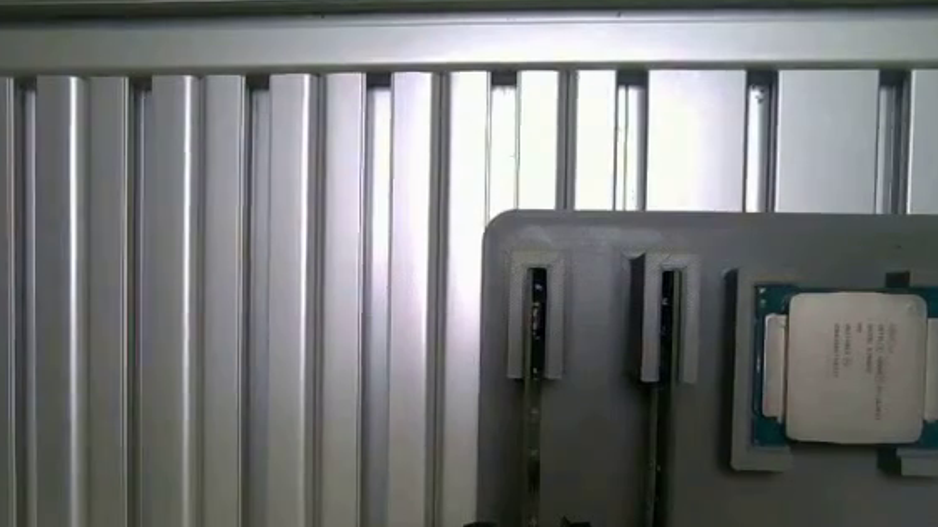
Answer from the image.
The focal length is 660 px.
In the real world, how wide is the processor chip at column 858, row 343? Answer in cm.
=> 3.8
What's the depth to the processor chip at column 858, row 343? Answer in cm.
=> 18.0
